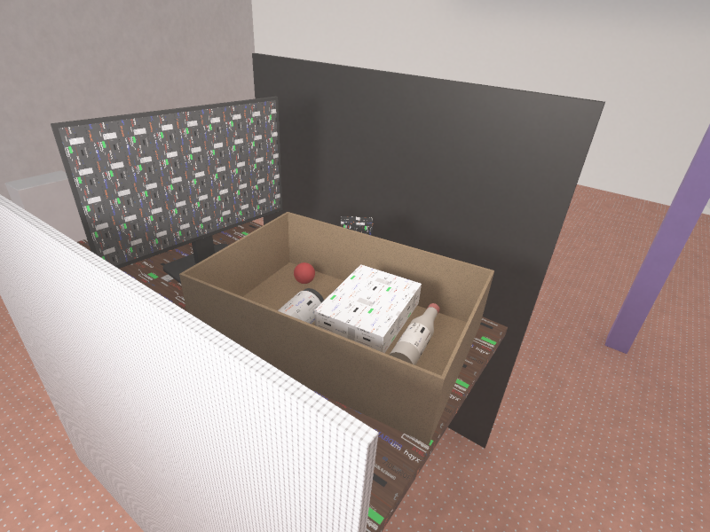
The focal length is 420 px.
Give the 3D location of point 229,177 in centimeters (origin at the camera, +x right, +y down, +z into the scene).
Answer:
(-35.8, -25.2, 118.8)

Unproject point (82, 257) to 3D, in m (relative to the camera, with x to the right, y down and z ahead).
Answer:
(-0.450, -0.014, 0.686)

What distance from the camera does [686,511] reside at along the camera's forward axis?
1588 millimetres

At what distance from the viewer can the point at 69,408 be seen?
1.308 m

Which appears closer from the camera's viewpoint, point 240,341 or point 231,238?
point 240,341

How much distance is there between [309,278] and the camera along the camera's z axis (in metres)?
1.169

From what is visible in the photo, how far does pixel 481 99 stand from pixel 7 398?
2.299 metres

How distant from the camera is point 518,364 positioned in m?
2.218

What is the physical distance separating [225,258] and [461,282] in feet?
1.922

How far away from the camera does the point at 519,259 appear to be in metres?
1.343

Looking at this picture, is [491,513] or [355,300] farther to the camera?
[491,513]

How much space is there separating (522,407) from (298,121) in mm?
1638

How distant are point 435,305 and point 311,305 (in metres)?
0.318

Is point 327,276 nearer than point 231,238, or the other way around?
point 327,276

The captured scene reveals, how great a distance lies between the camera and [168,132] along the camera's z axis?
100.7 centimetres

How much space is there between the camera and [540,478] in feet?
5.484

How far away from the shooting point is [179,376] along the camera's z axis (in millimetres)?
641

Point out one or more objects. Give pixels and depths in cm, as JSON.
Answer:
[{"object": "box", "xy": [369, 307], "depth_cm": 89.2}, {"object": "monitor", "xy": [172, 177], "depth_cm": 105.9}, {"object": "bottle", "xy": [416, 336], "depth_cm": 93.8}]
